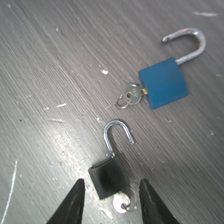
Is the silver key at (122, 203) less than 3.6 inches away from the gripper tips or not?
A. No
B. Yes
B
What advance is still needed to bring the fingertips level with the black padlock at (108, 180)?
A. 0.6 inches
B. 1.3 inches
A
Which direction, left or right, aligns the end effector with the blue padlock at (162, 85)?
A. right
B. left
A
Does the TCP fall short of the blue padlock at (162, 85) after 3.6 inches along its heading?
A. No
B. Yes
A
